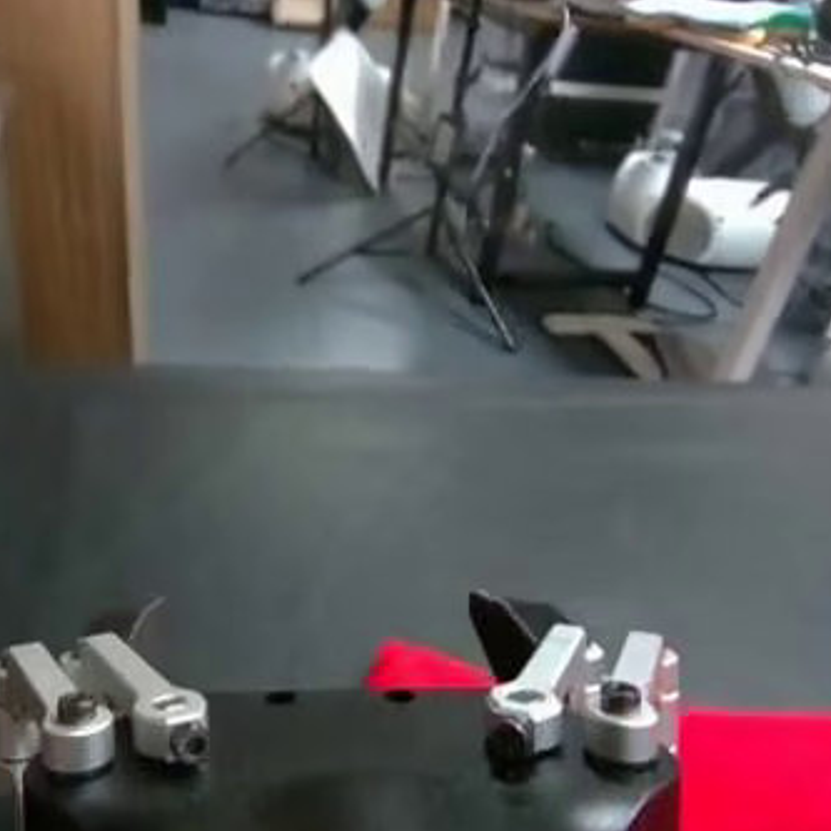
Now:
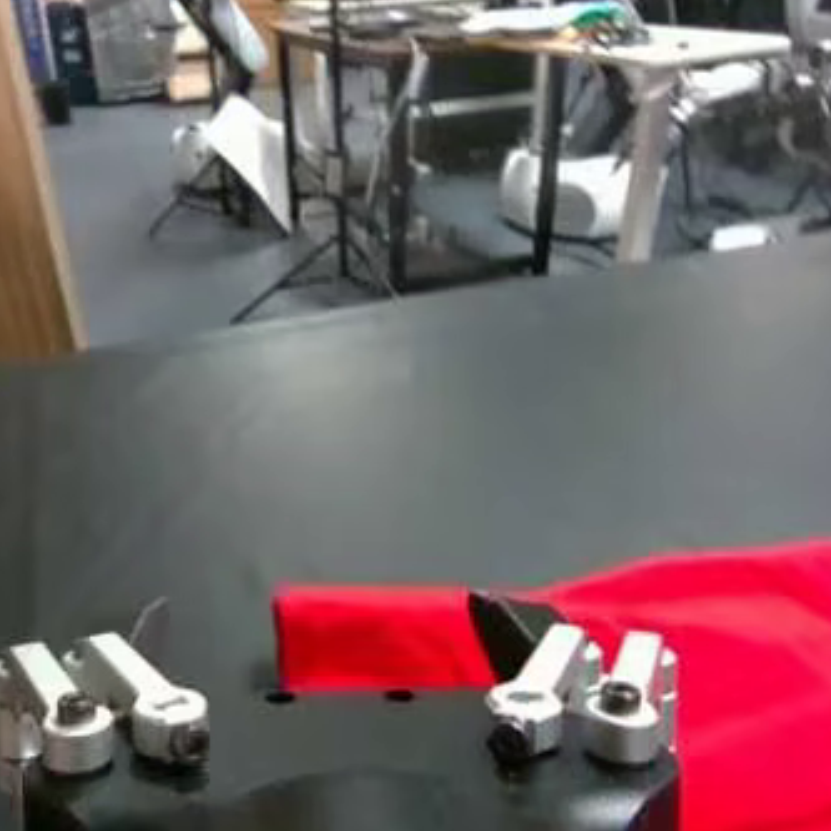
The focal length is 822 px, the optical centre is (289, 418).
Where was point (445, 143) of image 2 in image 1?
[554, 125]
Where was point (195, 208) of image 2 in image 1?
[280, 144]
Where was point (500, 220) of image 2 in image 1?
[604, 226]
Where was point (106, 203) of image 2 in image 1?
[187, 119]
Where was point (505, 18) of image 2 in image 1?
[679, 4]
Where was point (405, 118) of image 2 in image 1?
[537, 95]
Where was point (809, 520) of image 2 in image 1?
out of view
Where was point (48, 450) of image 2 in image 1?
[66, 547]
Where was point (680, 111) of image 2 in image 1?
out of view
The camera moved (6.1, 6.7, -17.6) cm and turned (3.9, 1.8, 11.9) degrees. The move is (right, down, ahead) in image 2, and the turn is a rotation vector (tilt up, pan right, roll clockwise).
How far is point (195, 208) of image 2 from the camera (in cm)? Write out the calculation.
In image 1: (280, 144)
Lens distortion: small
With the camera's turn undone = (280, 144) rotated by (-3.9, -1.8, -11.9) degrees = (205, 214)
Parallax in x = 205 - 195 = 10 px
Pixels from centre = 205 - 289 = -84 px
Depth = (focal length * move right - pixels from centre * move ahead) / parallax = (822 * 6.1 - (-84) * (-17.6)) / 10 = (5014.2 - 1478.4) / 10 = 3535.8 / 10 = 353.6 cm
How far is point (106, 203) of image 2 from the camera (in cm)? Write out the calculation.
In image 1: (187, 119)
Lens distortion: small
With the camera's turn undone = (187, 119) rotated by (-3.9, -1.8, -11.9) degrees = (110, 209)
Parallax in y = 209 - 203 = 6 px, too small to triangulate
Depth by eye ~ 375.0 cm
